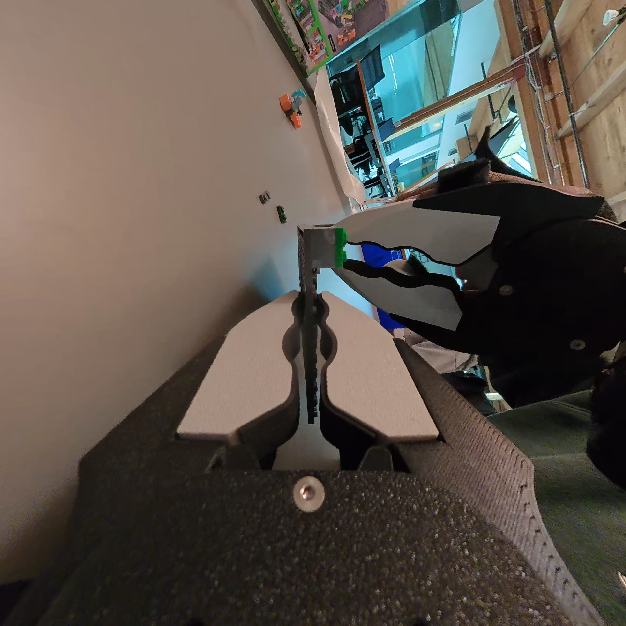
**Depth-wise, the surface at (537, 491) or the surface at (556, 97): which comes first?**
surface at (537, 491)

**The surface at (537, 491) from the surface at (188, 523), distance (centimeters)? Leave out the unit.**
26.7

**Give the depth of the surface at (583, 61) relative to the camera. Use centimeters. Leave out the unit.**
354.1

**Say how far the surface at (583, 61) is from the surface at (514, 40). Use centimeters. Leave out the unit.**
116.0

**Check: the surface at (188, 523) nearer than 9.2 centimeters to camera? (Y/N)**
Y.

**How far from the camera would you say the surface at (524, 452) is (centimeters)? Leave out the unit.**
23.6

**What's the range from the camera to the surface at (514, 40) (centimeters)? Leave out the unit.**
411.8

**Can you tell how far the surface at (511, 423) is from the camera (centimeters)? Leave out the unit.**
26.7

